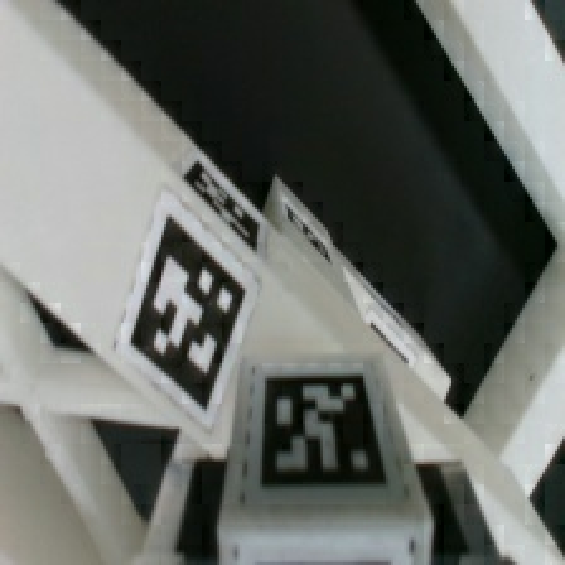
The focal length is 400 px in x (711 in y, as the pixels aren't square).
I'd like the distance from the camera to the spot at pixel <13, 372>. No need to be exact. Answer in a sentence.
The range from the camera to the spot at pixel <13, 372> is 11 cm.

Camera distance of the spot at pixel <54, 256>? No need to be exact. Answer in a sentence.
The estimated depth of the spot at pixel <54, 256> from the camera is 10 cm.

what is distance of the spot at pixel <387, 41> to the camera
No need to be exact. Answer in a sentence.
The estimated depth of the spot at pixel <387, 41> from the camera is 18 cm.

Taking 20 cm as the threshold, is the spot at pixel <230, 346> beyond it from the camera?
No.

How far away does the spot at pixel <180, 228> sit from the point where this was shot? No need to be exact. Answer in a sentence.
The z-distance from the camera to the spot at pixel <180, 228> is 10 cm.

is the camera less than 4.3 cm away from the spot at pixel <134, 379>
No.

